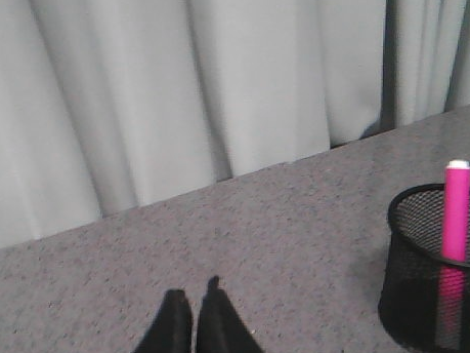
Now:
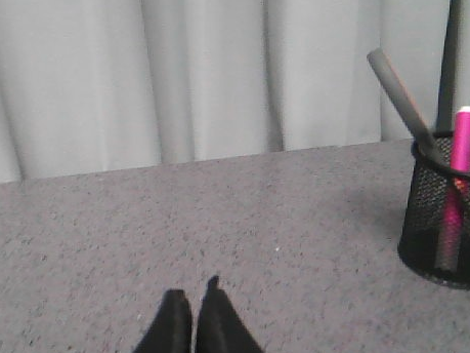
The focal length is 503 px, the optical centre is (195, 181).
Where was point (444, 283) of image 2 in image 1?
out of view
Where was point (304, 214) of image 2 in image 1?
[272, 273]
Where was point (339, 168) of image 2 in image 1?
[296, 196]
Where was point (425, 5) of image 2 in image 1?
[364, 0]
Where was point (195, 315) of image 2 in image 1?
on the gripper
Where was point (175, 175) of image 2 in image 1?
[120, 234]
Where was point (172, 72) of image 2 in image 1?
[98, 114]
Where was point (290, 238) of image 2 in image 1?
[263, 312]
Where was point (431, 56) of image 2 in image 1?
[373, 51]
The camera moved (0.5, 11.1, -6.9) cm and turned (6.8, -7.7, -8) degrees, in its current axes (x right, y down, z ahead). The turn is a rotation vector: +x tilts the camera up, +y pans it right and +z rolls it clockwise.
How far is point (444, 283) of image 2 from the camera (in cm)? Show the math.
In image 1: out of view, so can't triangulate
Depth by eye ≈ 38.1 cm
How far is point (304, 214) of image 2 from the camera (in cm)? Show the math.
In image 1: (272, 273)
Lens distortion: small
With the camera's turn undone = (272, 273) rotated by (-6.8, 7.7, 8) degrees = (328, 355)
Shift in y = 355 - 214 = 141 px
Pixels from centre = 355 - 181 = 174 px
Depth = (focal length · move down - pixels from centre · move ahead) / shift = (503 · 11.1 - 174 · (-6.9)) / 141 = (5583.3 - (-1200.6)) / 141 = 6783.9 / 141 = 48.1 cm
